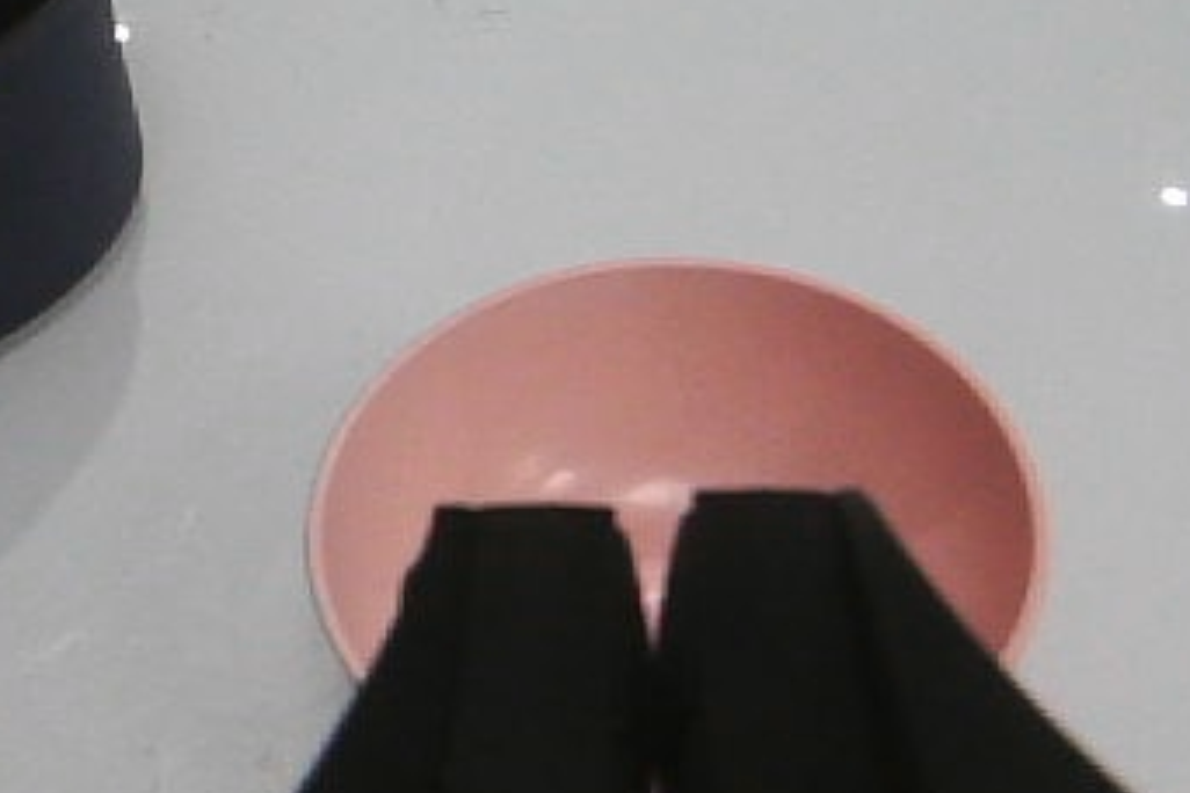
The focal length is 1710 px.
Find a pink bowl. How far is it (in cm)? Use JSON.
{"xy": [628, 387], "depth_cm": 37.4}
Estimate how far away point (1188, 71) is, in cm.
52.6
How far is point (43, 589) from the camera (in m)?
0.37
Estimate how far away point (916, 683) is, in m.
0.09
